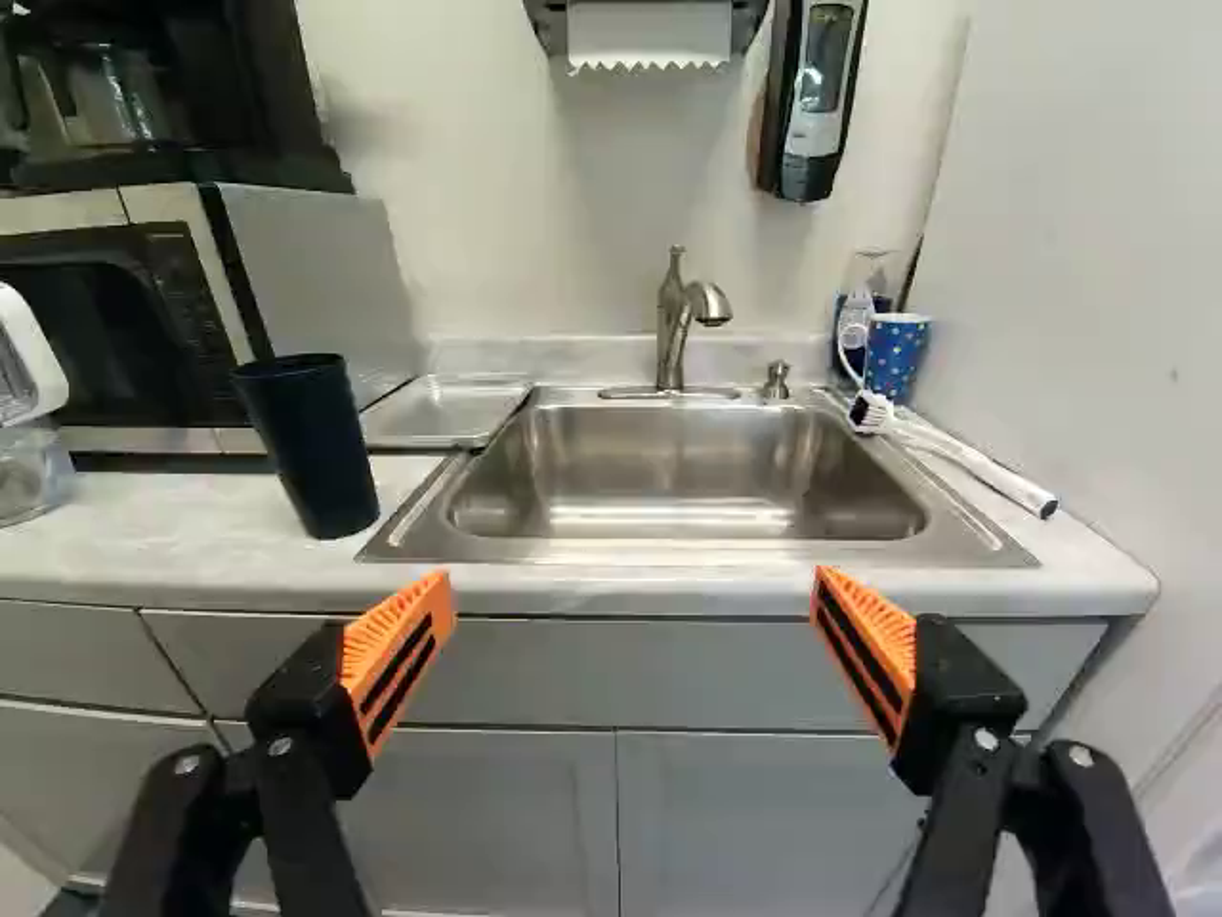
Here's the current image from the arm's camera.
Filling the blank in 'the polka-dot cup is to the ___ of the faucet', which word makes it false, right or left?
left

Would you need to subtract from the polka-dot cup's x-coordinate to reach the centre's x?
yes

Looking at a transparency of this image from the side where it reads correctly, is the black tumbler to the left or right?
left

Suppose a laser rangefinder on the camera measures both. Which reflection returns sooner, the black tumbler or the polka-dot cup?
the black tumbler

Towing the black tumbler and the polka-dot cup away from the lens together, is the black tumbler the trailing one?
yes

If paper is unrolled rightward across the image from beyond both, which of the faucet or the black tumbler vanishes under it second?
the faucet

